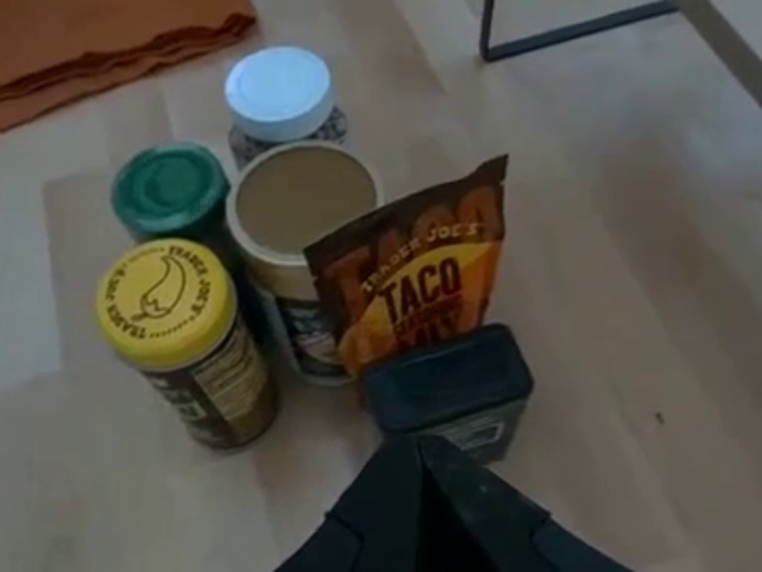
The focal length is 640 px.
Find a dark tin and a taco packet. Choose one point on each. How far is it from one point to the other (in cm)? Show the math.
Dark tin: at (454, 384), depth ≈ 23.3 cm
Taco packet: at (408, 289), depth ≈ 25.3 cm
Difference in the image plane ≈ 3.9 cm
Depth difference = 25.3 − 23.3 = 2.0 cm
Straight-line distance = √(difference in the image plane² + depth difference²) = √(3.9² + 2.0²) = 4.4 cm
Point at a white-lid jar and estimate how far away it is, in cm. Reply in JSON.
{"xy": [278, 92], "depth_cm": 26.9}
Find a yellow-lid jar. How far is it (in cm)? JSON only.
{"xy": [171, 305], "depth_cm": 22.3}
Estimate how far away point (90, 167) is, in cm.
40.5
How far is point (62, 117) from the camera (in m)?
0.426
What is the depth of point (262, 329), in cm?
29.9
